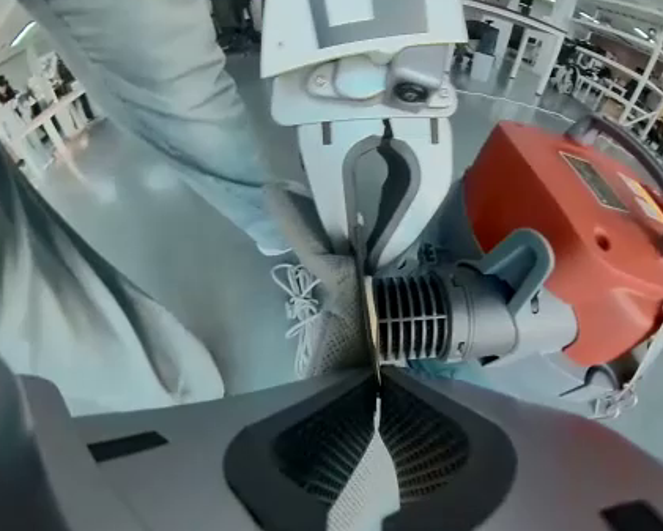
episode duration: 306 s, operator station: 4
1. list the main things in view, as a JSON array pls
["gripper jaws", "orange-red machine", "grey slotted nozzle", "person's legs in light trousers", "shoe with white laces", "grey floor", "desks in the background"]
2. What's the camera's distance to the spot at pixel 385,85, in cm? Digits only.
9.6
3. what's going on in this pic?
A wrist or gripper camera looks down at gripper jaws next to a grey slotted nozzle on an orange-red machine, with a person's legs and shoe beside it in a bright indoor workspace.
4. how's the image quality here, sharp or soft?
A bit soft, with wide-angle distortion
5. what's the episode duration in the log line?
306 s
